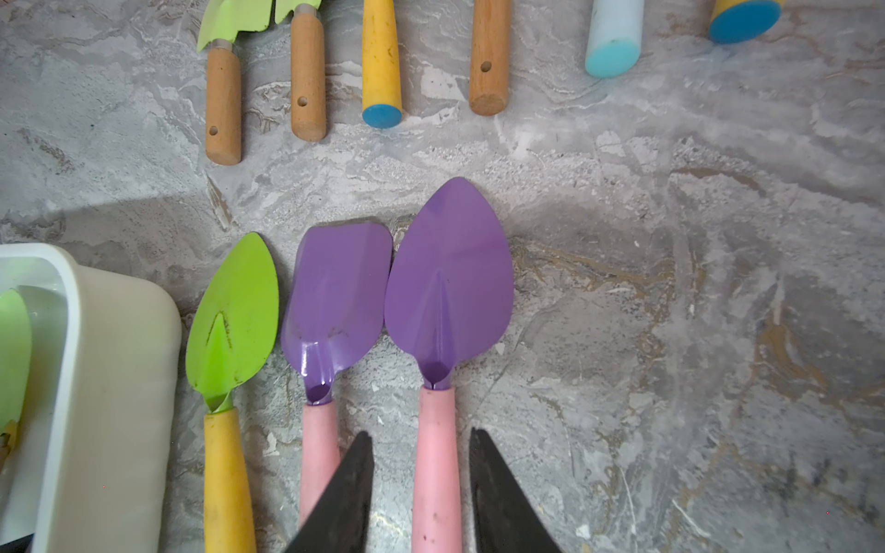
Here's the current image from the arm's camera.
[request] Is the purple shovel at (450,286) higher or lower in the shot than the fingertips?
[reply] higher
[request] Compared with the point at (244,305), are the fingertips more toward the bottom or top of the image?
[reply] bottom
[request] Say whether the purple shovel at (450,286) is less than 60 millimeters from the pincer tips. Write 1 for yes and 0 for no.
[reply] 0
